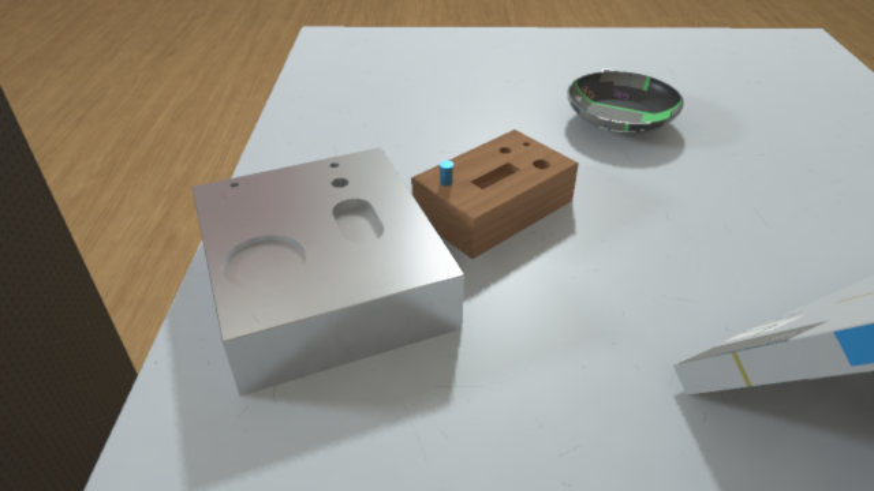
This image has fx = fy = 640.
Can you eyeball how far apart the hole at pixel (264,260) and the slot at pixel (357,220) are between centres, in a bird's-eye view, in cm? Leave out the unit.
5
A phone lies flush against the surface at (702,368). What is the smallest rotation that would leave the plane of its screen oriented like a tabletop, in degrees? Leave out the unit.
90
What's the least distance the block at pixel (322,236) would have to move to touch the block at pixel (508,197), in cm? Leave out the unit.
1
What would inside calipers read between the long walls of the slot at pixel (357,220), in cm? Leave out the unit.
2
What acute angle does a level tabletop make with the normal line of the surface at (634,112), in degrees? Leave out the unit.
90
